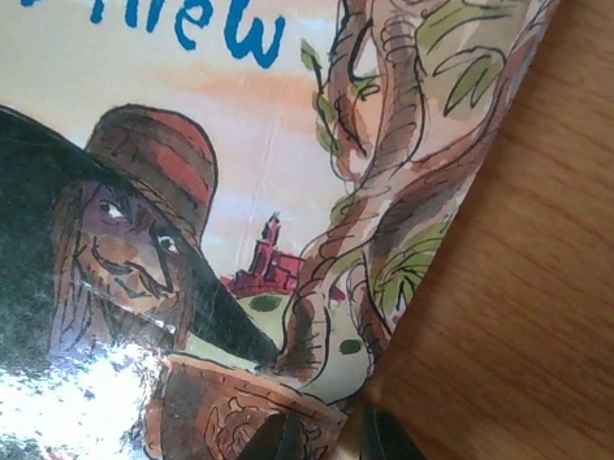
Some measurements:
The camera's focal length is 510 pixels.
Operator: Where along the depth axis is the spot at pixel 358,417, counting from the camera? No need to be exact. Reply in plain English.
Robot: The distance from the camera to the spot at pixel 358,417 is 92mm.
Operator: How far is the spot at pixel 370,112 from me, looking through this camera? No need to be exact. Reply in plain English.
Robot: The range from the camera to the spot at pixel 370,112 is 83mm.
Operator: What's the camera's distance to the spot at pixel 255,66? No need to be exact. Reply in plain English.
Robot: The distance from the camera to the spot at pixel 255,66 is 89mm.
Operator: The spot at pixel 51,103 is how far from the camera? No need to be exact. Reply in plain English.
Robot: The camera is separated from the spot at pixel 51,103 by 98mm.
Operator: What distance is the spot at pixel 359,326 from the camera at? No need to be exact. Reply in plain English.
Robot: Seen from the camera, the spot at pixel 359,326 lies at a depth of 89mm.
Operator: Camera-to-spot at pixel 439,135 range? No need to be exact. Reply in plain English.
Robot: From the lens, the spot at pixel 439,135 is about 81mm away.
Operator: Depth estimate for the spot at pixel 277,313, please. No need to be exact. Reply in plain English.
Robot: In this image, the depth of the spot at pixel 277,313 is roughly 92mm.
